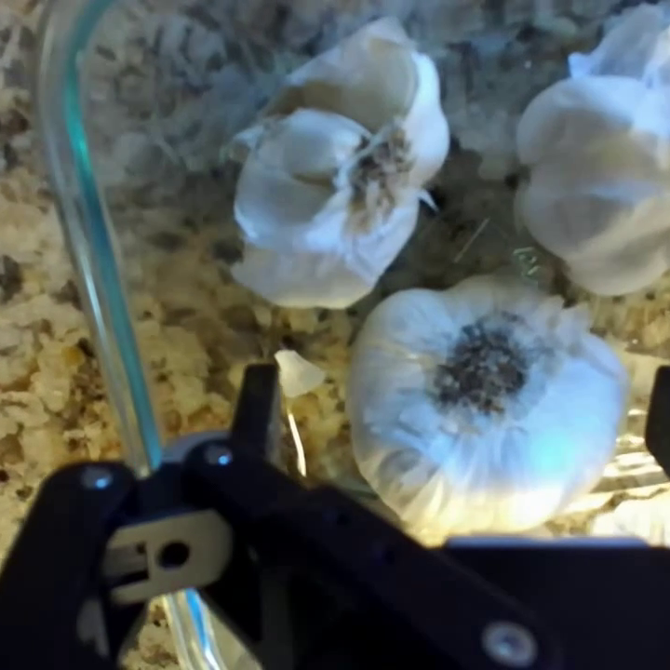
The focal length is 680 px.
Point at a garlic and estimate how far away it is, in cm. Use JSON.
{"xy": [488, 382], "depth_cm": 14.5}
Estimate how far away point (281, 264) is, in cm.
14.6
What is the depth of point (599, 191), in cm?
13.5
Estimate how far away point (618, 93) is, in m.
0.130
